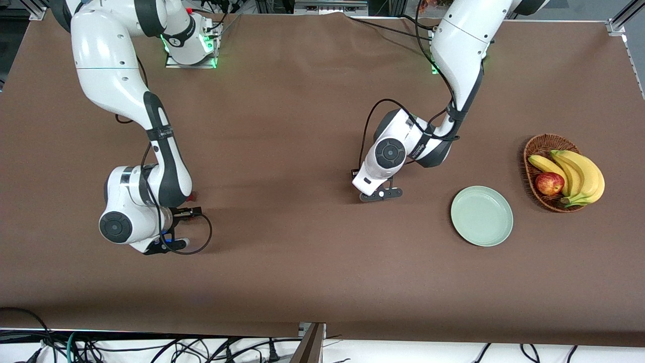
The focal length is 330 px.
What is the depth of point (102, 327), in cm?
96.6
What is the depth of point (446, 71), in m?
0.706
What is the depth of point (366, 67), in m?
1.251
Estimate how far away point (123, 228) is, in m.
0.687
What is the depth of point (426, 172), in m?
1.123
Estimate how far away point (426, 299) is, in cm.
99.0
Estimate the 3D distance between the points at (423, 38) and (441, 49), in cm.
69.3
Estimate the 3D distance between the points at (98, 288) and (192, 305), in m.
0.296
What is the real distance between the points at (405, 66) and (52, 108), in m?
1.316
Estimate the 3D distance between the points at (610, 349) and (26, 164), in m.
1.939
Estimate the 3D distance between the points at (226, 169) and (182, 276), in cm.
36.5
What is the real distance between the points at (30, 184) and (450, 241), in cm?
140.6
